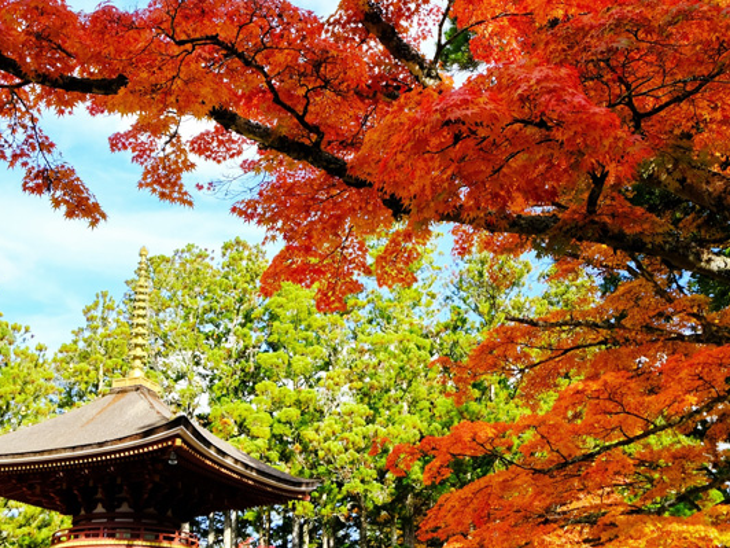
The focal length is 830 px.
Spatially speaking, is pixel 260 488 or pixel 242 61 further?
pixel 260 488

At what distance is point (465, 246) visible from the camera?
732 centimetres

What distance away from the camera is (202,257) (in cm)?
2479

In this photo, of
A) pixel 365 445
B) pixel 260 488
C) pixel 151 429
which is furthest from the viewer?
pixel 365 445

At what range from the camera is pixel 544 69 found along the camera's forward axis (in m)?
4.69

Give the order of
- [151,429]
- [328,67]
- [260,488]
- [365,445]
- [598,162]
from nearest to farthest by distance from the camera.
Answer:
[598,162], [328,67], [151,429], [260,488], [365,445]

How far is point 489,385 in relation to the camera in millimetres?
22686

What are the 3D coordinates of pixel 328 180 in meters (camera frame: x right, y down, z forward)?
(-0.29, -0.73, 6.51)

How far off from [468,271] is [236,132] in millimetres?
20169

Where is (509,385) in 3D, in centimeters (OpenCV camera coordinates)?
(397, 308, 2312)

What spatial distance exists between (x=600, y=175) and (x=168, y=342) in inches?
771

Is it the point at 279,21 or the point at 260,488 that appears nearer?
the point at 279,21

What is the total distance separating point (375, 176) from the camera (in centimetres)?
528

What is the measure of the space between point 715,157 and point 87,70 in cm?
421

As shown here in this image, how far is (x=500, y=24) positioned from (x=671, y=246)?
9.53ft

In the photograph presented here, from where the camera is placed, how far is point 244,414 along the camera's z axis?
20.5 metres

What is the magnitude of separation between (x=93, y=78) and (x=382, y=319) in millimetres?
19859

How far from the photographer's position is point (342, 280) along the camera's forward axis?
6.96m

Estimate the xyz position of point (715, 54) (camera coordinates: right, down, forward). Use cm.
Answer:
(207, -130, 510)

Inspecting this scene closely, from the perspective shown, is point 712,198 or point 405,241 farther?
point 405,241

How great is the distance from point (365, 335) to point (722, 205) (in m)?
19.1

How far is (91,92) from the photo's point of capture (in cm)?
538

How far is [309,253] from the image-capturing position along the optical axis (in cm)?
672
